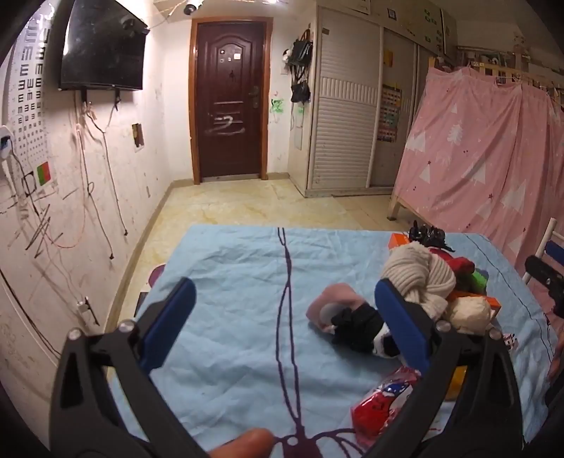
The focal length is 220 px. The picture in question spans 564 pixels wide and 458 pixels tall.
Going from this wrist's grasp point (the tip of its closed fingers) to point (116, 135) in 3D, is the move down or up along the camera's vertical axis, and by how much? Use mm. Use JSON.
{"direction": "up", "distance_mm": 579}

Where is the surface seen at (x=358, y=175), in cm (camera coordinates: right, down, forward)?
(80.9, -51.9, 228.4)

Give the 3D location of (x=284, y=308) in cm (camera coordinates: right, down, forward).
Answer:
(-0.1, 8.3, 20.1)

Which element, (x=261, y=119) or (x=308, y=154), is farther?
(x=261, y=119)

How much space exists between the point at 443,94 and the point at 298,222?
1689 millimetres

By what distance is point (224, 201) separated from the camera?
2098 millimetres

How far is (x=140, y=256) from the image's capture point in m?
1.301

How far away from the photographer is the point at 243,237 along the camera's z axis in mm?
295

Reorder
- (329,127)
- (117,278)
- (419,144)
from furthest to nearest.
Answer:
(329,127), (419,144), (117,278)

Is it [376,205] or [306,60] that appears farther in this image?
[376,205]

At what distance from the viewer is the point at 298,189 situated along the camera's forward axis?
7.941 ft

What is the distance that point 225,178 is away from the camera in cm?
257.2

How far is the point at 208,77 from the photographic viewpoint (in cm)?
190.7

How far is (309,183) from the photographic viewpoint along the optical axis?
7.163ft

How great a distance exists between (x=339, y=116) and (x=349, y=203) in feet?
2.945

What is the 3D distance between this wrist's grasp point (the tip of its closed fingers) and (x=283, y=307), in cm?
8.6

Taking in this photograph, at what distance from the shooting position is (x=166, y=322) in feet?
0.241

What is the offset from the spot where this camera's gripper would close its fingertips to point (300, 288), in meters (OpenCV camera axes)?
(0.016, 0.035, 0.094)

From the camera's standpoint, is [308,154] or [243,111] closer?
[308,154]

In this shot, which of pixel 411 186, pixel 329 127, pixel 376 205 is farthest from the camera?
pixel 376 205

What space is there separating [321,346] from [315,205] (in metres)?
2.001

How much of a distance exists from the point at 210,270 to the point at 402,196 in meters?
1.905

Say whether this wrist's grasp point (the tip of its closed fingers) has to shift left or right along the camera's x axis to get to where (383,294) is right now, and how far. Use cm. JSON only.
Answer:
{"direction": "right", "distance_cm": 5.1}

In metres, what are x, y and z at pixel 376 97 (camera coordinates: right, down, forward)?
(0.948, -1.306, 1.842)

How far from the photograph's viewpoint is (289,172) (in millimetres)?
2652

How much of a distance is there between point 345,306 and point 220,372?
0.113 metres

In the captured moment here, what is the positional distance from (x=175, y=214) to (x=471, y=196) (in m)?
2.428
